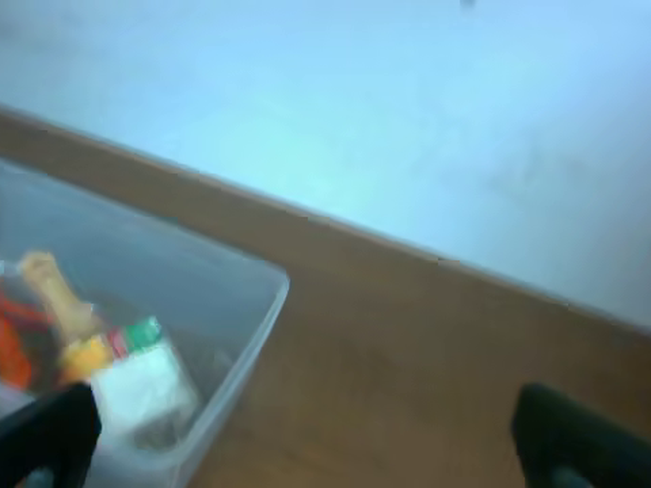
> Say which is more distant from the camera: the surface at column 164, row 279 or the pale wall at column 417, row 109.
It's the pale wall at column 417, row 109.
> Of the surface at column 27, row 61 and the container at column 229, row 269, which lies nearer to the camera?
The container at column 229, row 269 is closer to the camera.
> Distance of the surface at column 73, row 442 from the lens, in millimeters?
Depth: 84mm.
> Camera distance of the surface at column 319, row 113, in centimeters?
It's 62.4cm away.
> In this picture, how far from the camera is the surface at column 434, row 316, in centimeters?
The depth is 54.4cm.
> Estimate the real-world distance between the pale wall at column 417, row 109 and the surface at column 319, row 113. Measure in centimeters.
Somewhere around 13.4cm.
